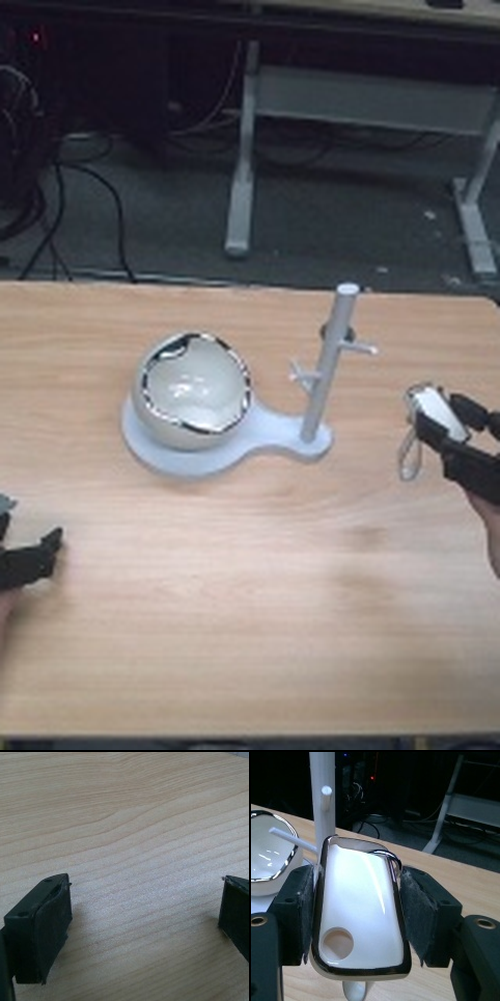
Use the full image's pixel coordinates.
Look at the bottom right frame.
- How far off is the spot at (284, 909) from whoever took this picture?
1. 2.6 cm 2. 6.8 cm 3. 4.2 cm 4. 1.6 cm
- 2. 6.8 cm
- Which is further into the scene, the tag @ (360, 908) or the tilted white bowl @ (251, 853)?
1. the tag 2. the tilted white bowl
- 2. the tilted white bowl
- Which sits further from the lens, the spot at (492, 880) or the spot at (323, 885)?
1. the spot at (492, 880) 2. the spot at (323, 885)
- 1. the spot at (492, 880)
- depth of the spot at (374, 852)
1. 22.1 cm 2. 14.7 cm 3. 9.8 cm
- 3. 9.8 cm
- Depth estimate for the spot at (361, 829), please.
1. 96.1 cm 2. 193.2 cm
- 2. 193.2 cm
- Which is at a greater distance from the camera, the spot at (433, 958) or the spot at (408, 834)?
1. the spot at (408, 834) 2. the spot at (433, 958)
- 1. the spot at (408, 834)
- How far is the tilted white bowl @ (251, 853) away from the tag @ (360, 908)?
1. 23.5 cm 2. 34.4 cm
- 2. 34.4 cm
